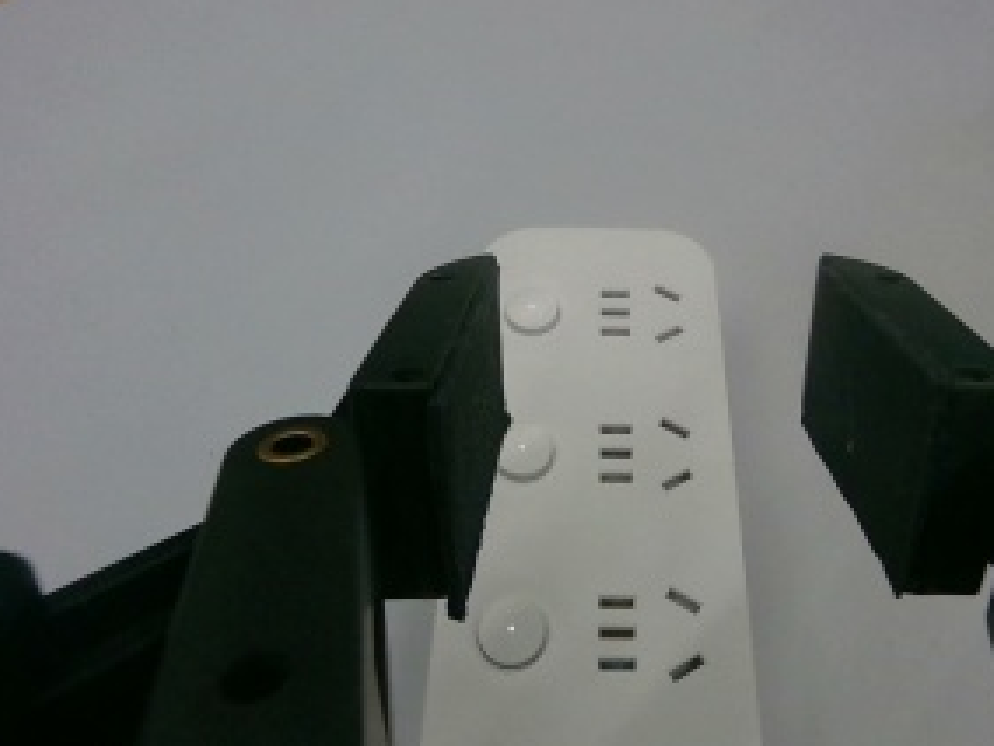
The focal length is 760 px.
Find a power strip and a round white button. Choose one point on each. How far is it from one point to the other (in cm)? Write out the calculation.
Power strip: pixel (593, 674), depth ≈ 15.6 cm
Round white button: pixel (516, 621), depth ≈ 16.1 cm
Offset in the image plane ≈ 1.9 cm
Depth offset = 16.1 - 15.6 = 0.5 cm
Distance = sqrt(offset in the image plane^2 + depth offset^2) = sqrt(1.9^2 + 0.5^2) = 2.0 cm
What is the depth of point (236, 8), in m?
0.34
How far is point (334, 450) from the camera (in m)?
0.07
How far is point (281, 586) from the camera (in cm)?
5.9
